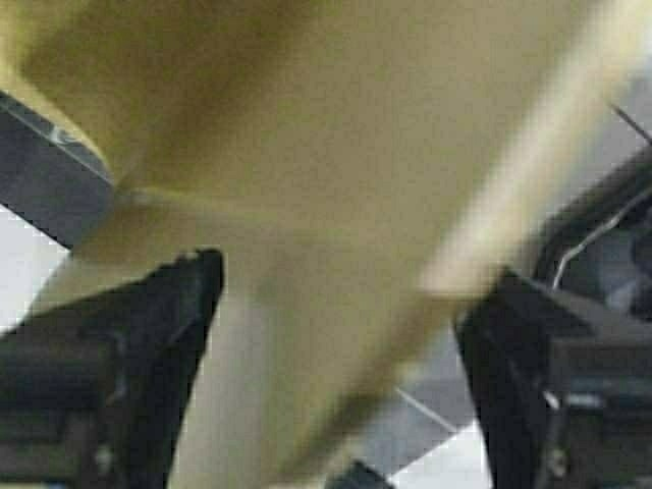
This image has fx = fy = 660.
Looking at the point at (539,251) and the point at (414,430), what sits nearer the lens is the point at (539,251).
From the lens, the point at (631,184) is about 865 mm away.
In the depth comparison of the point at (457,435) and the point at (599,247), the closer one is the point at (599,247).
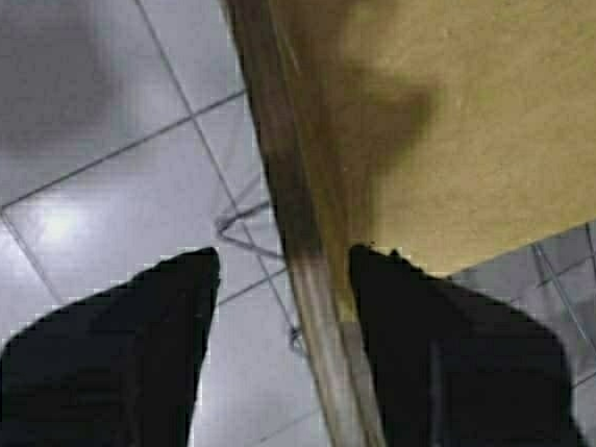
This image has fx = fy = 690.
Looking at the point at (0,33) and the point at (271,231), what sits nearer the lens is the point at (0,33).
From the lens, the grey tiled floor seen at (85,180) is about 878 mm away.
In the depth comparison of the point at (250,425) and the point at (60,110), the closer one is the point at (60,110).
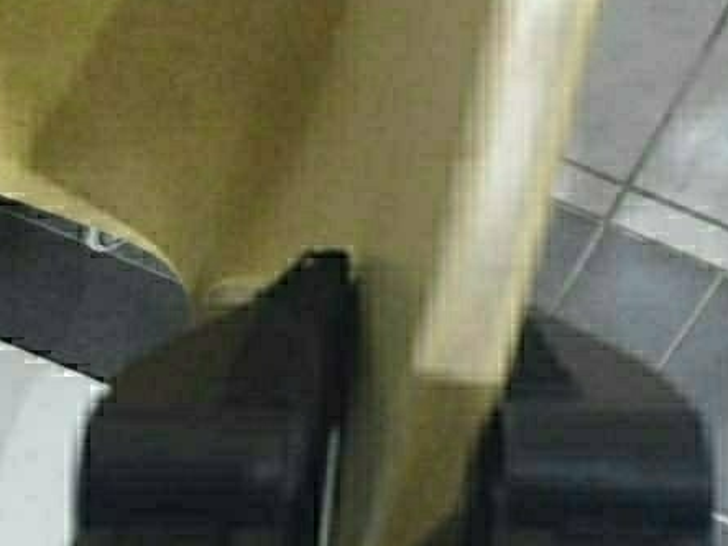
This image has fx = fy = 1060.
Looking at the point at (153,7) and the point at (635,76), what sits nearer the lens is the point at (153,7).
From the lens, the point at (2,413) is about 902 mm away.
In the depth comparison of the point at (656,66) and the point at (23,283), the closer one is the point at (656,66).
